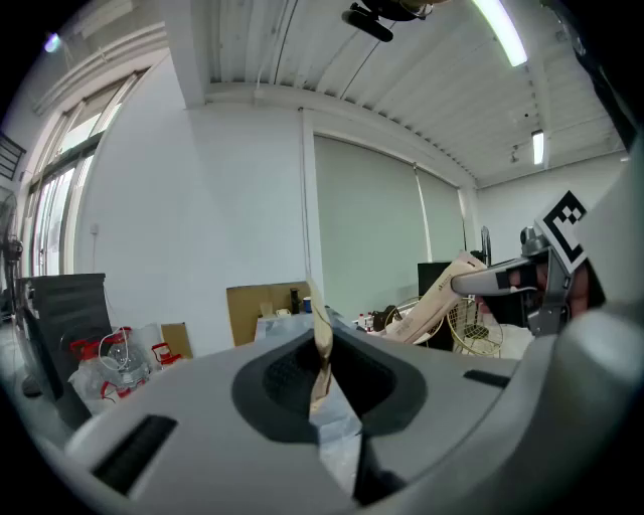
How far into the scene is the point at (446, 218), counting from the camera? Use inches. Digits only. 92.2
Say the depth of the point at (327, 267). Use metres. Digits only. 1.369
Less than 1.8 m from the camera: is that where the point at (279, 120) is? yes
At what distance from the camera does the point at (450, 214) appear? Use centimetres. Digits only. 243.2
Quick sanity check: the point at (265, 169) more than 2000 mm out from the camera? no
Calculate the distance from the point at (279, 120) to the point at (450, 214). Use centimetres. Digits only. 325.1
